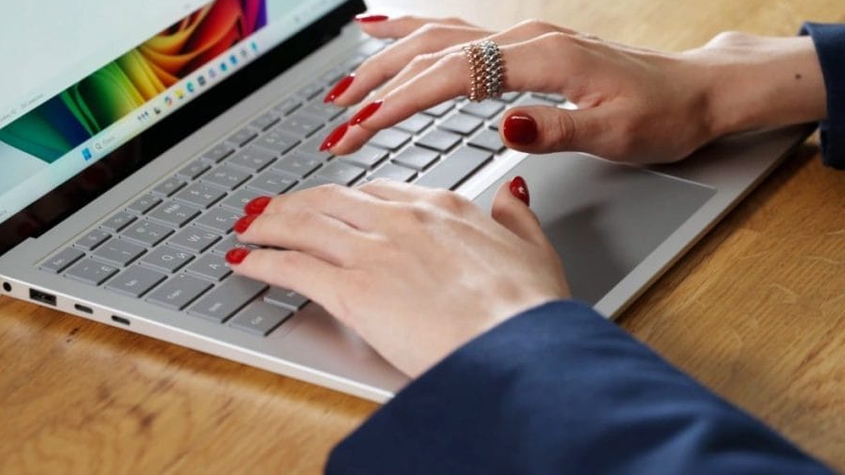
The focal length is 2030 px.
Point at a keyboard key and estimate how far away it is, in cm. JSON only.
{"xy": [227, 298], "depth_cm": 80.1}
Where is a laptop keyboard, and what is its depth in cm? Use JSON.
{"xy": [251, 168], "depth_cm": 89.8}
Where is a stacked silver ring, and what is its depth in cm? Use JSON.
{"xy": [485, 70], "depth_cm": 86.0}
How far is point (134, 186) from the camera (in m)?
0.889
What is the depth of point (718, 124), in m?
0.873
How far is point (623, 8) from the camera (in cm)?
102.9
